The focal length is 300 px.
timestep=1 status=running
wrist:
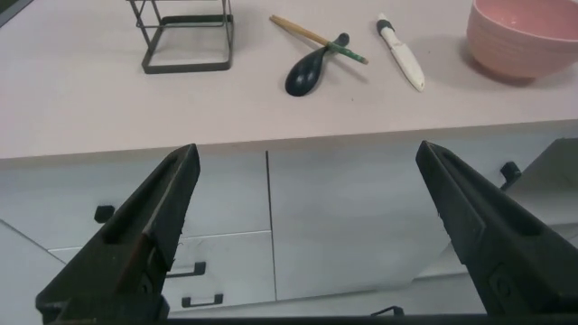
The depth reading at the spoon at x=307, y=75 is three hundred fifty-three millimetres.
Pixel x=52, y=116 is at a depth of three hundred thirty-four millimetres.
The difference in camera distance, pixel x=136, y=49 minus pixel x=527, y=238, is three hundred fifty-two millimetres.
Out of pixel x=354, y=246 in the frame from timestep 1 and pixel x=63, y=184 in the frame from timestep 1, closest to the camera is pixel x=63, y=184 in the frame from timestep 1.
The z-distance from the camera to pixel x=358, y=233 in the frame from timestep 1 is five hundred sixty millimetres.
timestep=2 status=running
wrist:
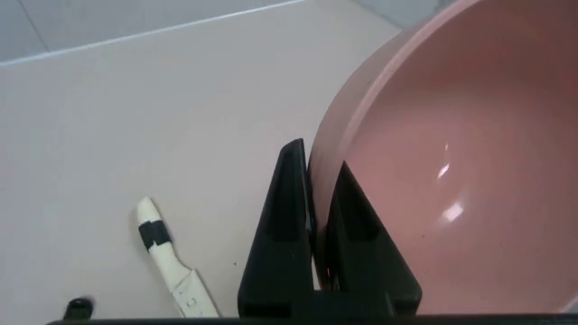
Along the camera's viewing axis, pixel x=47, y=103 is three hundred ninety-four millimetres out.
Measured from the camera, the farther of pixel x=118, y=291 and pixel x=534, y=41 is pixel x=118, y=291.
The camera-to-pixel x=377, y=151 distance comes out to one hundred thirty-eight millimetres.
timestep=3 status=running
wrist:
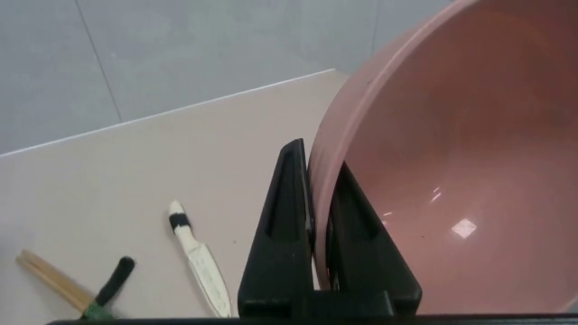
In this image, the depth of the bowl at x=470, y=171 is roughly one hundred fifty-two millimetres.
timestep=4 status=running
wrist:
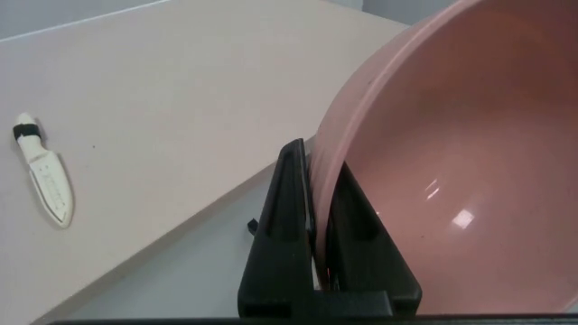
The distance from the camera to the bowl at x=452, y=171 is one hundred fifty-three millimetres.
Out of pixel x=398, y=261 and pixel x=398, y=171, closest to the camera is pixel x=398, y=261.
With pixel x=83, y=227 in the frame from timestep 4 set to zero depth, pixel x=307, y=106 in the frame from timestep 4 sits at one hundred forty-seven millimetres.
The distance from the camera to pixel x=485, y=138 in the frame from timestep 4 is one hundred forty-eight millimetres.
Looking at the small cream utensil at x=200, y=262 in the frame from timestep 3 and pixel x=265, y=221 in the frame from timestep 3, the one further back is the small cream utensil at x=200, y=262 in the frame from timestep 3.
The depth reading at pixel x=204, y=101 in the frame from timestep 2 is four hundred forty-three millimetres.
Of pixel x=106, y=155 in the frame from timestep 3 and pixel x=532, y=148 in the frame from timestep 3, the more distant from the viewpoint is pixel x=106, y=155 in the frame from timestep 3.
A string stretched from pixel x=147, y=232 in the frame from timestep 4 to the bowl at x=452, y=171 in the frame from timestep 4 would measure two hundred forty millimetres.
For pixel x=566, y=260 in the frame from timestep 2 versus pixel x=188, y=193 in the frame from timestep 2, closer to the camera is pixel x=566, y=260 in the frame from timestep 2.
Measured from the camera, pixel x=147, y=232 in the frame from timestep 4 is two hundred fifty-seven millimetres away.
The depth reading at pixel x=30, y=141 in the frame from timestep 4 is three hundred twenty-seven millimetres.
